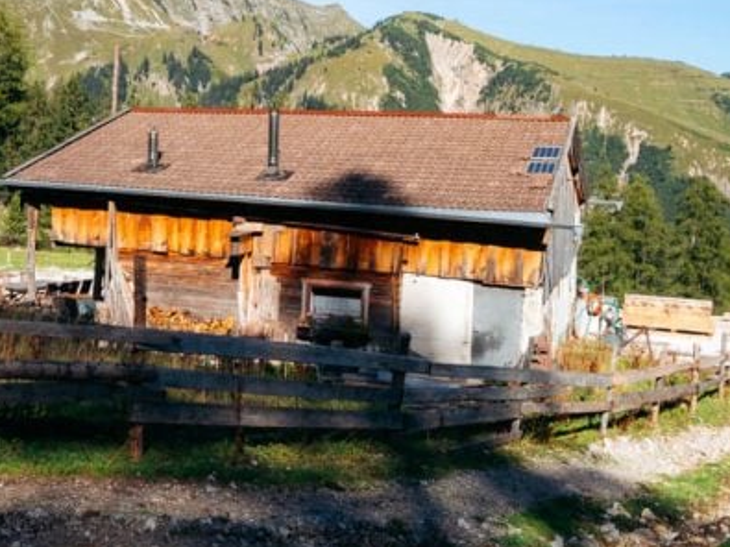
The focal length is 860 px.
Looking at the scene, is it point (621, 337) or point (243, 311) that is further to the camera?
point (621, 337)

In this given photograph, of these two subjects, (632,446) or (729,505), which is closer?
(729,505)

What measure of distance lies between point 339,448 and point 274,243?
11.7 meters

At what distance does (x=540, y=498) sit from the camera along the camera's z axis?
42.3 ft

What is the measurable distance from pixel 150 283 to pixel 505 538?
16727mm

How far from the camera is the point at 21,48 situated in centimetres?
6869

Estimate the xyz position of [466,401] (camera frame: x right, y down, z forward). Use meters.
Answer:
(1.57, 2.01, 14.95)

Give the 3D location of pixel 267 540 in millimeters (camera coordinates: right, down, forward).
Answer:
(-1014, 2560, 8894)

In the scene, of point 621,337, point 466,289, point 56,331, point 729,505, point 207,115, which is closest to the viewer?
point 56,331

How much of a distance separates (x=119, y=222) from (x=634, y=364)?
16040 mm

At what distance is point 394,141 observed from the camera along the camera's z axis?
25.8 metres

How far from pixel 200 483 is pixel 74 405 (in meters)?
2.79

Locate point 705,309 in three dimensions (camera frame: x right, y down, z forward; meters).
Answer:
(13.94, 1.21, 38.83)

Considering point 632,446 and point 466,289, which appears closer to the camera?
point 632,446

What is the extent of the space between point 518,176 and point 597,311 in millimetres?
15364

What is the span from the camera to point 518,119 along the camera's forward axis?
25.5 meters

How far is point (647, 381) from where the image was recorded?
20461 mm

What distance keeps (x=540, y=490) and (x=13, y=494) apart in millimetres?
7603

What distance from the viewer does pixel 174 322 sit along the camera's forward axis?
83.2 feet

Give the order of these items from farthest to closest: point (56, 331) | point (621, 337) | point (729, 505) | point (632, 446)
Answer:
point (621, 337)
point (632, 446)
point (729, 505)
point (56, 331)

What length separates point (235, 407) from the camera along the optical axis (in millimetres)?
11750

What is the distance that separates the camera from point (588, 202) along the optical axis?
33.0m

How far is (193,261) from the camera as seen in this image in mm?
24902
